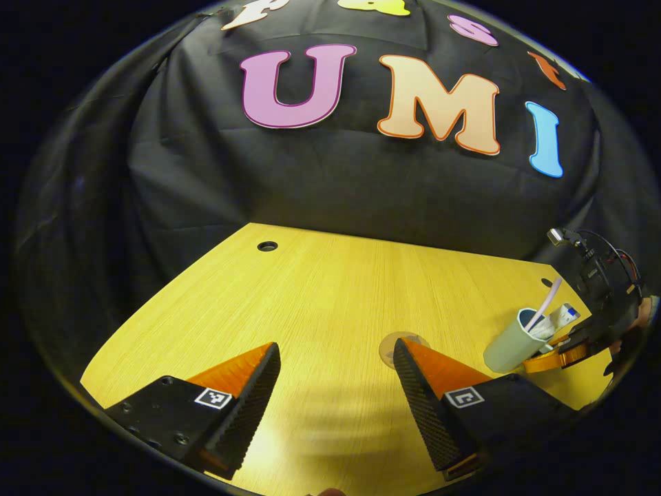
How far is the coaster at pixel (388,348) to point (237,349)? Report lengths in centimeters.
23.0 centimeters
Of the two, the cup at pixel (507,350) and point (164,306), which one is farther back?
Point (164,306)
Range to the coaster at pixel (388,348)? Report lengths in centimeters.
29.8 centimeters
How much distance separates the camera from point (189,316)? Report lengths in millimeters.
318 millimeters
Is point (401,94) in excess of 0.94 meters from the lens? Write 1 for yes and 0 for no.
0
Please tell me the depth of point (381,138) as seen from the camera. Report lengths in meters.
0.472 meters
